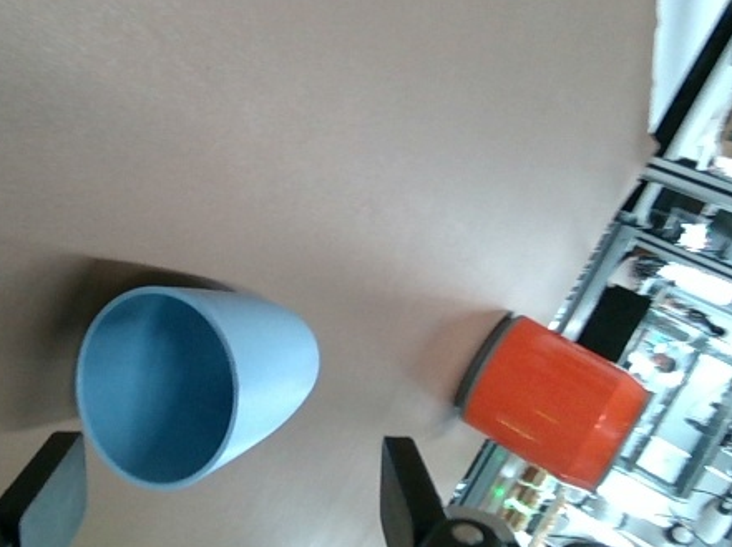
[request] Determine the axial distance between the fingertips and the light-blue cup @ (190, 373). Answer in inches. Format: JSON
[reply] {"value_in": 5.2}
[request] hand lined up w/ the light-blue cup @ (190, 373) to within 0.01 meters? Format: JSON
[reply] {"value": false}
